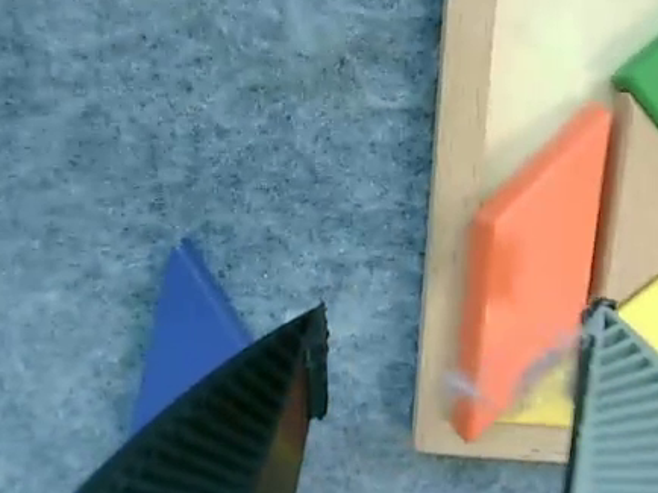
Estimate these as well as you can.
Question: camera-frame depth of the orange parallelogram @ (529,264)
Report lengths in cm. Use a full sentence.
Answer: Looking through the camera, the orange parallelogram @ (529,264) is about 13.9 cm away.

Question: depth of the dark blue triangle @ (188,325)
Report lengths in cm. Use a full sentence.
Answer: Looking through the camera, the dark blue triangle @ (188,325) is about 15.1 cm away.

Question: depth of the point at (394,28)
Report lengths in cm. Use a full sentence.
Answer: Looking through the camera, the point at (394,28) is about 14.5 cm away.

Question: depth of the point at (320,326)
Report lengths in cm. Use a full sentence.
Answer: Looking through the camera, the point at (320,326) is about 12.5 cm away.

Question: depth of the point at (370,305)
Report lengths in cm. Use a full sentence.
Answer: Looking through the camera, the point at (370,305) is about 15.9 cm away.

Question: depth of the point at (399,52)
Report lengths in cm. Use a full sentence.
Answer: Looking through the camera, the point at (399,52) is about 14.6 cm away.

